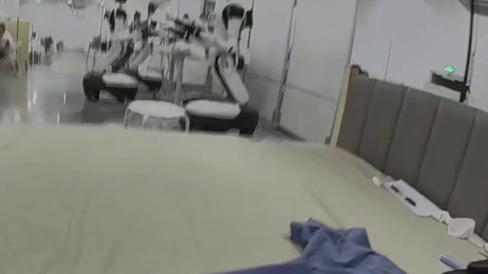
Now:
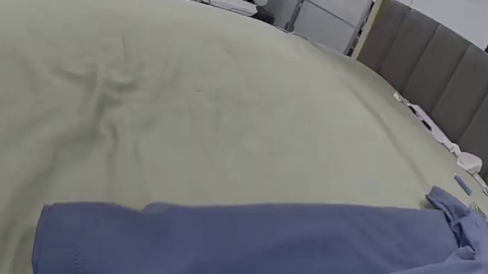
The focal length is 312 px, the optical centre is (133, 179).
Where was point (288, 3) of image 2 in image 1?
[271, 92]
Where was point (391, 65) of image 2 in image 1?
[370, 143]
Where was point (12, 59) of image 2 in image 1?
out of view
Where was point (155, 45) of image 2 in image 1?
[102, 220]
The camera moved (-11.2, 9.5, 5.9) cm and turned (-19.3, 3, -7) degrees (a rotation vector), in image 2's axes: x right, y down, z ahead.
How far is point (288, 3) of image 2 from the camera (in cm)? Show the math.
In image 1: (271, 92)
Lens distortion: too large to triangulate
Depth by eye ~ 307.9 cm
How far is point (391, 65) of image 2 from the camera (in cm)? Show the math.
In image 1: (370, 143)
Lens distortion: too large to triangulate
Depth by eye ~ 92.4 cm
